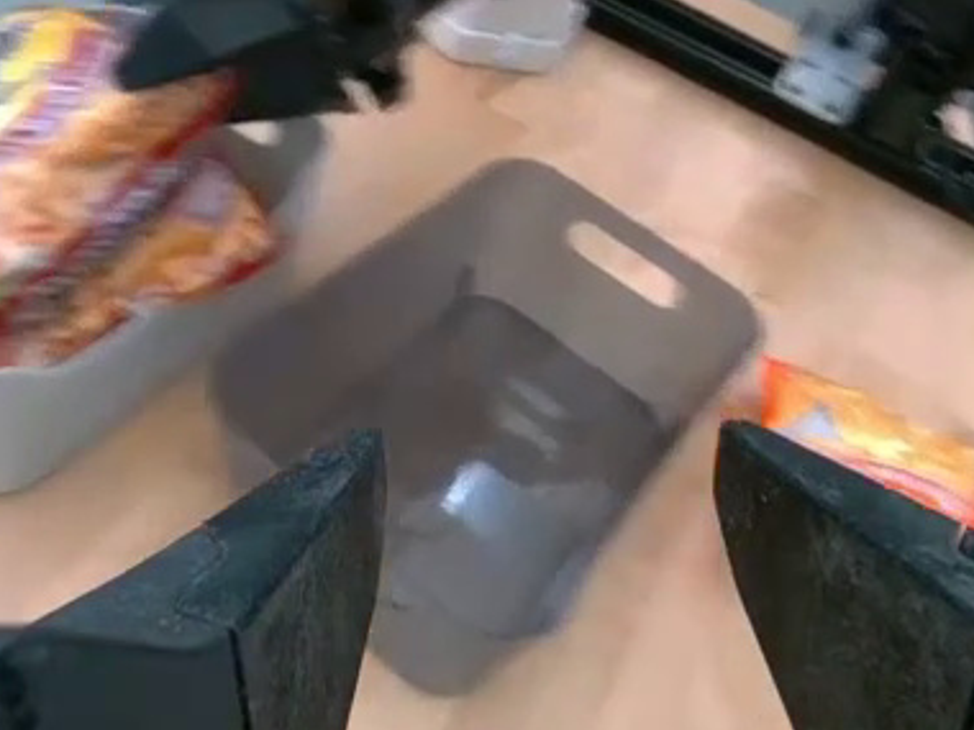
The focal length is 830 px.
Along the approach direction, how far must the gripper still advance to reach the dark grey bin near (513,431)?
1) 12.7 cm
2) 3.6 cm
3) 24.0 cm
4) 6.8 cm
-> 3
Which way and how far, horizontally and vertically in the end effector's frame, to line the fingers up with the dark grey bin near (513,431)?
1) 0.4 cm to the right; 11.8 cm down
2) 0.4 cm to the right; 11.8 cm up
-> 1
